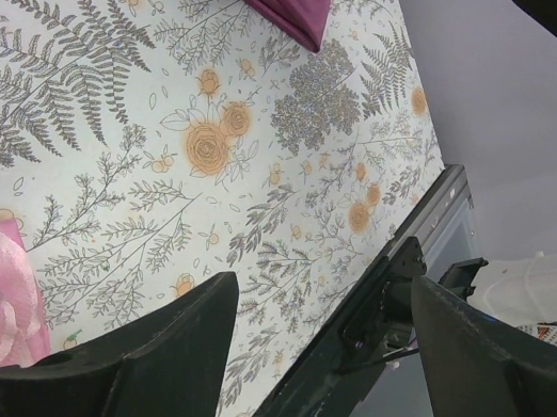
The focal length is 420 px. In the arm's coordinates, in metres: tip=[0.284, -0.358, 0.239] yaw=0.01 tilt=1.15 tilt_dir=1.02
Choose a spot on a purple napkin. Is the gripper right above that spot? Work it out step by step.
Purple napkin: at (293, 0)
Going straight down, the gripper lands at: (88, 259)
Offset right in the image ≈ 0.162 m
Offset up in the image ≈ 0.237 m
Image right, in the arm's axes = (cos(yaw), sin(yaw)) = (cos(0.01), sin(0.01)) = (1.000, 0.010)
Image up, in the arm's axes = (-sin(yaw), cos(yaw)) = (-0.010, 1.000)
Move = offset right × image right + offset up × image up = 0.162 × (1.000, 0.010) + 0.237 × (-0.010, 1.000) = (0.160, 0.239) m
Goal = tip + move = (0.284, -0.358) + (0.160, 0.239) = (0.444, -0.119) m
Distance to move = √(0.160² + 0.239²) = 0.288 m
Lined up (within 0.02 m)? 0.288 ≥ 0.02, so no
